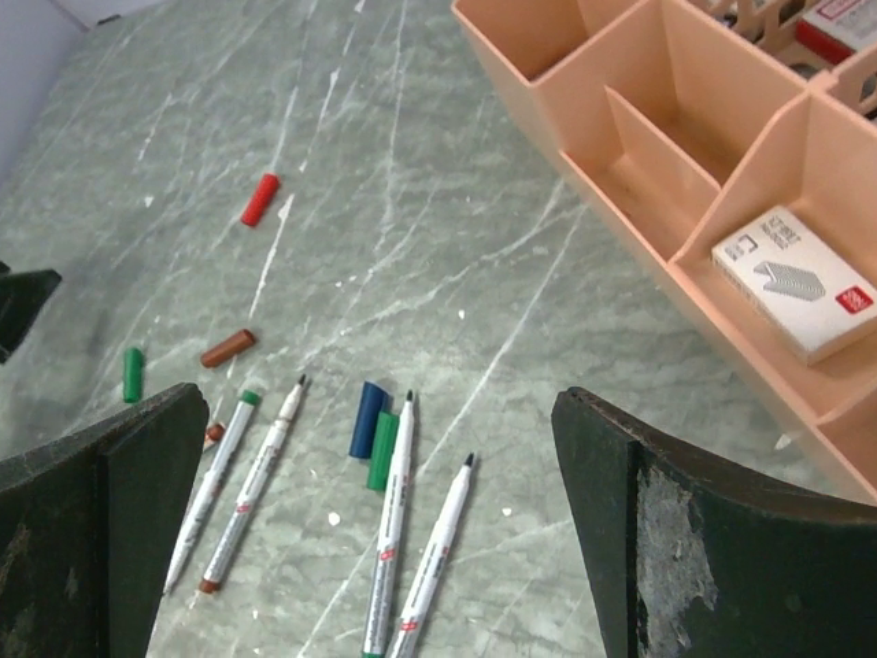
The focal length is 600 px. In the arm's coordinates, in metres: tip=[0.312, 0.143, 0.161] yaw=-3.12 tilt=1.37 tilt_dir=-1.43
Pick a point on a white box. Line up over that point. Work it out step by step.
White box: pixel (798, 280)
Spot straight below the gripper: (552, 501)
Offset right in the image ≈ 0.110 m
Offset up in the image ≈ 0.061 m
Image right, in the arm's axes = (cos(yaw), sin(yaw)) = (cos(-3.12), sin(-3.12)) = (-1.000, -0.022)
Image up, in the arm's axes = (-sin(yaw), cos(yaw)) = (0.022, -1.000)
Move = offset right * image right + offset up * image up = 0.110 * (-1.000, -0.022) + 0.061 * (0.022, -1.000) = (-0.109, -0.063) m
Goal = tip + move = (0.312, 0.143) + (-0.109, -0.063) = (0.203, 0.080) m
Distance to move = sqrt((-0.109)^2 + (-0.063)^2) = 0.126 m
Lined up before moving (within 0.02 m)? 0.126 >= 0.02, so no
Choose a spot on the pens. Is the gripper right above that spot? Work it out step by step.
Pens: pixel (392, 527)
Spot straight below the gripper: (552, 501)
Offset right in the image ≈ -0.079 m
Offset up in the image ≈ -0.007 m
Image right, in the arm's axes = (cos(yaw), sin(yaw)) = (cos(-3.12), sin(-3.12)) = (-1.000, -0.022)
Image up, in the arm's axes = (-sin(yaw), cos(yaw)) = (0.022, -1.000)
Move = offset right * image right + offset up * image up = -0.079 * (-1.000, -0.022) + (-0.007) * (0.022, -1.000) = (0.079, 0.009) m
Goal = tip + move = (0.312, 0.143) + (0.079, 0.009) = (0.391, 0.152) m
Distance to move = sqrt(0.079^2 + 0.009^2) = 0.080 m
Lined up (within 0.02 m)? 0.080 >= 0.02, so no
